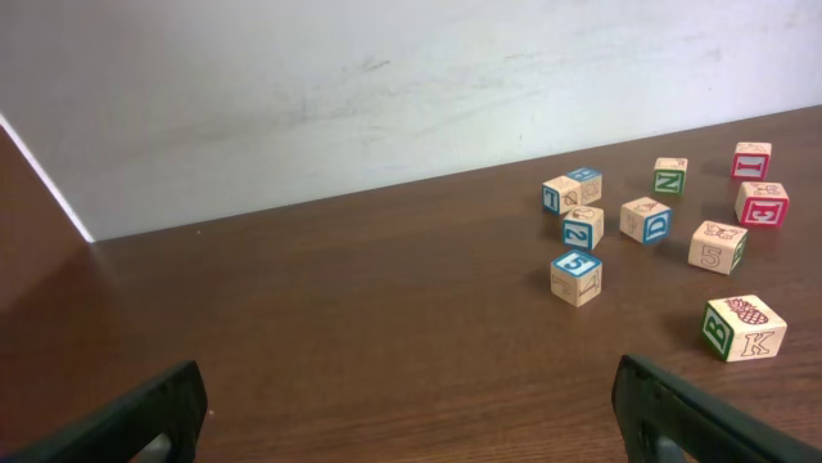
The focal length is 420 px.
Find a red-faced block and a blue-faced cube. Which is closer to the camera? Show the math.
Red-faced block: at (763, 201), depth ≈ 37.2 cm
Blue-faced cube: at (578, 268), depth ≈ 33.6 cm
Depths: 33.6 < 37.2
Answer: blue-faced cube
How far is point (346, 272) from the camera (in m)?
0.45
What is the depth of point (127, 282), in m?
0.53
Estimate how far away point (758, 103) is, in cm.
59.1
